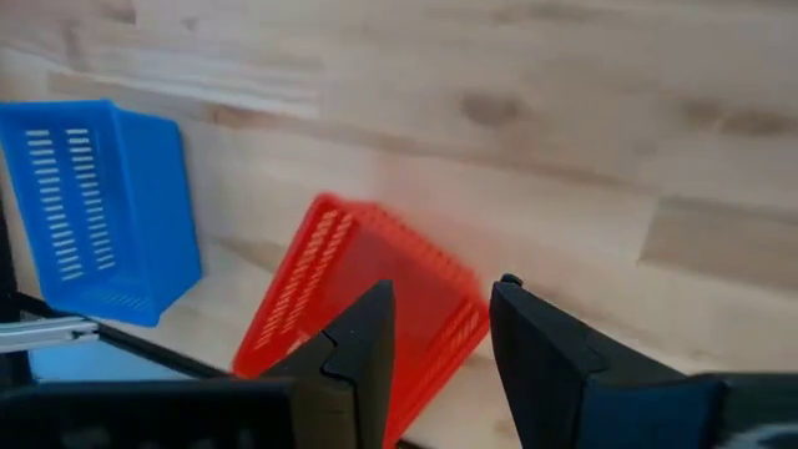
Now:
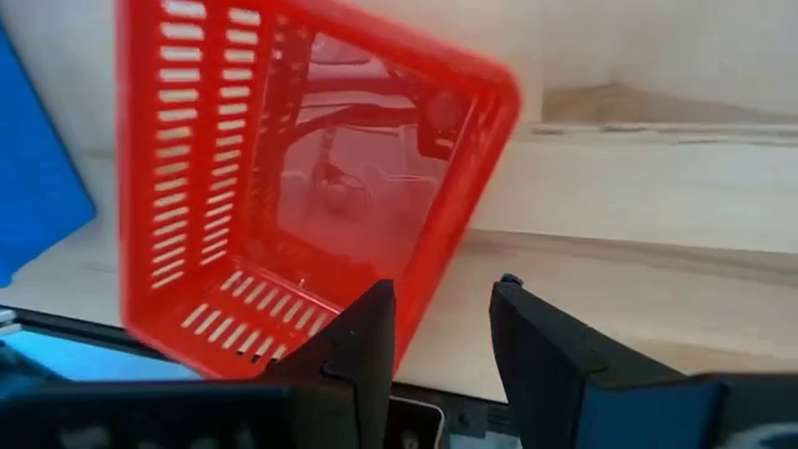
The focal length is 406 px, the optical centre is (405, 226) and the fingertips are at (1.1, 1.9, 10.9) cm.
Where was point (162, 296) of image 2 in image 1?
[258, 356]
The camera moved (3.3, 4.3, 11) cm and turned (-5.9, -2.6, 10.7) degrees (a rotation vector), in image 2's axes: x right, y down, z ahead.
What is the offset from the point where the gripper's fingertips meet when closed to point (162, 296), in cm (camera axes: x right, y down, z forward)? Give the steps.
Match in image 1: (258, 356)
Lens distortion: small
With the camera's turn undone = (258, 356) rotated by (5.9, 2.6, -10.7) degrees = (304, 332)
Shift in x = 304 - 162 = 142 px
Pixels from centre = 304 - 405 = -101 px
Depth = (focal length * move right - pixels from centre * move ahead) / shift = (406 * 3.3 - (-101) * 11) / 142 = (1339.8 - (-1111)) / 142 = 2450.8 / 142 = 17.3 cm
Right of the camera = (x - centre x) * depth / focal length = (162 - 405) * 17.3 / 406 = -10.4 cm
Down from the camera = (y - centre y) * depth / focal length = (296 - 226) * 17.3 / 406 = 3.0 cm
From the fingertips = (right, down, depth) - fingertips = (-10.4, 3.0, 17.3) - (1.1, 1.9, 10.9) = (-11.5, 1.1, 6.4) cm
Would closing now pinch that exact spot? no
